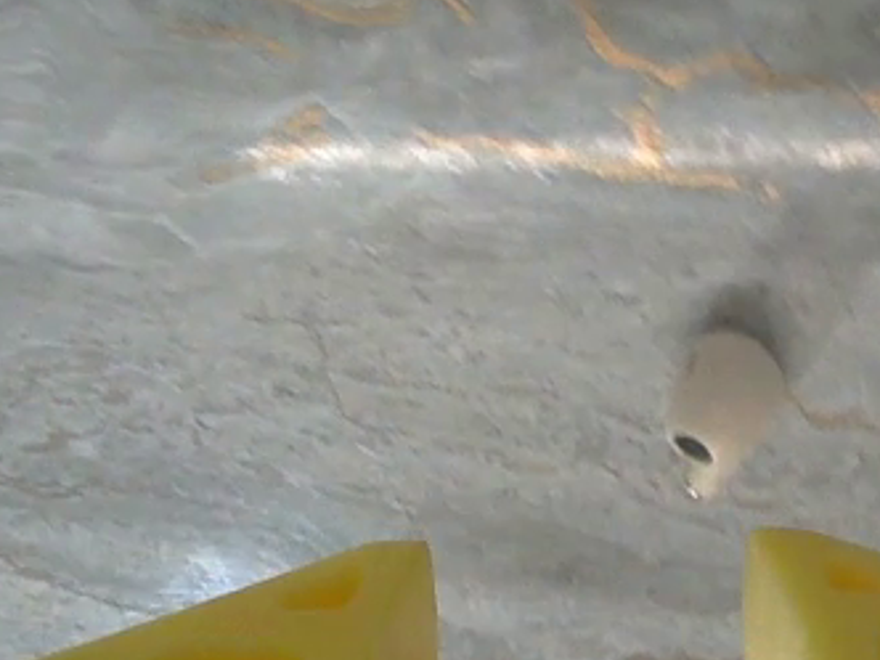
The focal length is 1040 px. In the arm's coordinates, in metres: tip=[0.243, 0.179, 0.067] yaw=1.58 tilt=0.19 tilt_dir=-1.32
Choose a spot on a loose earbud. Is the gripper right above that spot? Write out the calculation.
Loose earbud: at (724, 398)
Spot straight below the gripper: (663, 254)
Error right in the picture ≈ 0.010 m
Error up in the picture ≈ -0.020 m
Picture right, in the arm's axes = (cos(yaw), sin(yaw)) = (cos(1.58), sin(1.58)) = (-0.009, 1.000)
Picture up, in the arm's axes = (-sin(yaw), cos(yaw)) = (-1.000, -0.009)
Move = error right · picture right + error up · picture up = 0.010 · (-0.009, 1.000) + (-0.020) · (-1.000, -0.009) = (0.020, 0.010) m
Goal = tip + move = (0.243, 0.179) + (0.020, 0.010) = (0.263, 0.189) m
Length of the move = √(0.020² + 0.010²) = 0.022 m
Lined up (within 0.02 m)? 0.022 ≥ 0.02, so no
